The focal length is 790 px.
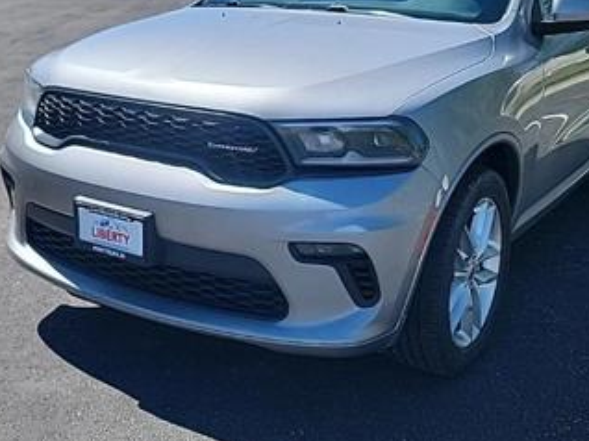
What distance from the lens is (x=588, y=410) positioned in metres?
3.11

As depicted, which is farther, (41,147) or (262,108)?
(41,147)

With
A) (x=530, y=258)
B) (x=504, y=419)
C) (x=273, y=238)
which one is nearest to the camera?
(x=273, y=238)

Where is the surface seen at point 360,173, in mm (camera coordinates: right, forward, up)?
(213, 2604, 157)

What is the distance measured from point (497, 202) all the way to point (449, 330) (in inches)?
23.0

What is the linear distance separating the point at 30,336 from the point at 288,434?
1291mm

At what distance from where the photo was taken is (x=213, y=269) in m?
2.65

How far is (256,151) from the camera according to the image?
259 centimetres

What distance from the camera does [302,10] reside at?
3.81 meters

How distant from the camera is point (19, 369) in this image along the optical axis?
3190mm

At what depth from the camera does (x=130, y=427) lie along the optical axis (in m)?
2.87

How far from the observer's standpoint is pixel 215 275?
8.77ft

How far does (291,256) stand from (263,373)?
33.5 inches

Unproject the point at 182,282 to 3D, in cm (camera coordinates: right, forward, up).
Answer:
(-39, 279, -21)

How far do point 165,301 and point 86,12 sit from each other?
23862mm

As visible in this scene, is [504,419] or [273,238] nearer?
[273,238]

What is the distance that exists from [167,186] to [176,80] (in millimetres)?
386

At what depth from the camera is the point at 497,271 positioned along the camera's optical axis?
340cm

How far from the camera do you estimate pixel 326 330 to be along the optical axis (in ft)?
8.75

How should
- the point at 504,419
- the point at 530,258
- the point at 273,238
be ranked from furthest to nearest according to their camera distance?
the point at 530,258
the point at 504,419
the point at 273,238

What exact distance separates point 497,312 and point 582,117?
1.43m

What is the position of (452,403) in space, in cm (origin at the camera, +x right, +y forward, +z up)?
(59, 311, -68)

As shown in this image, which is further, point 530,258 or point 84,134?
point 530,258
